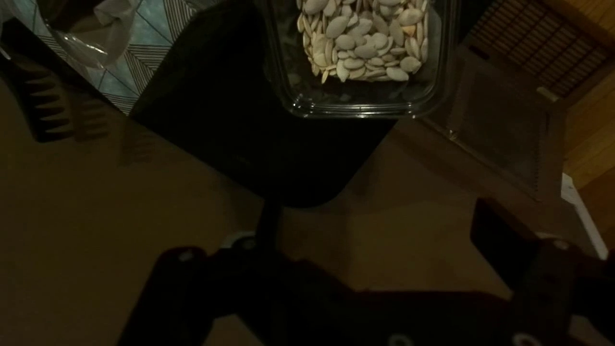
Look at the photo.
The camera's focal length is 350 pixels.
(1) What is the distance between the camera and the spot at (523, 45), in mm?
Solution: about 966 mm
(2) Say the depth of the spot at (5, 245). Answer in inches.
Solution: about 13.0 in
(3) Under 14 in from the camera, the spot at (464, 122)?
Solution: no
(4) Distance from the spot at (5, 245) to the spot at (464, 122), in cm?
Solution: about 79.9 cm
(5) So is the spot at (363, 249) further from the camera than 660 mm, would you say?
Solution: no
